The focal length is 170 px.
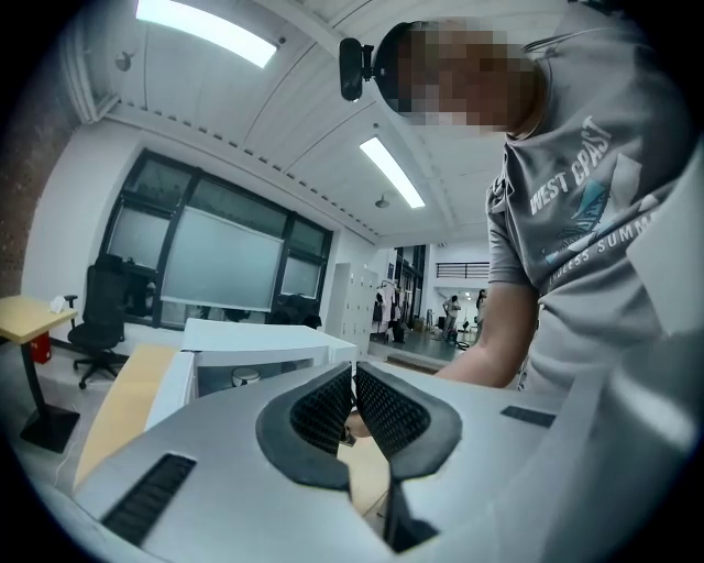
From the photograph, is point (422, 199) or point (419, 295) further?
point (419, 295)

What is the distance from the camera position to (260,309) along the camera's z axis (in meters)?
2.59

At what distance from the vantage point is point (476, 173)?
1.65m

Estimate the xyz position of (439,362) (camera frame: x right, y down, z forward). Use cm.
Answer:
(178.6, 168.9, 306.3)

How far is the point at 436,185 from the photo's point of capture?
6.199ft

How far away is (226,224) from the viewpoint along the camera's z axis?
82.96 inches

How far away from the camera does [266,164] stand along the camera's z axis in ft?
6.76

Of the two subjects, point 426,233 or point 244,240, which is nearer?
point 244,240

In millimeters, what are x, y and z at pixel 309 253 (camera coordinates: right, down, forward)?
(-872, -557, 3223)

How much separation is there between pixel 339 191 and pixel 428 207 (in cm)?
159.2

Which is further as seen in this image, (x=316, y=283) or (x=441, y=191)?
(x=316, y=283)

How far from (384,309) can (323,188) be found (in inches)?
119.77

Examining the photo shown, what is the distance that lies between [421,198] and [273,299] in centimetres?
276.7

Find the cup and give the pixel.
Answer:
[245,377]

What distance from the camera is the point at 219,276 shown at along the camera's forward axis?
2.09m

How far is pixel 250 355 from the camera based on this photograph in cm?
30.9

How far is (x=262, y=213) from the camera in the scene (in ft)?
8.51

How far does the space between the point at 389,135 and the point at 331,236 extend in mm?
2337
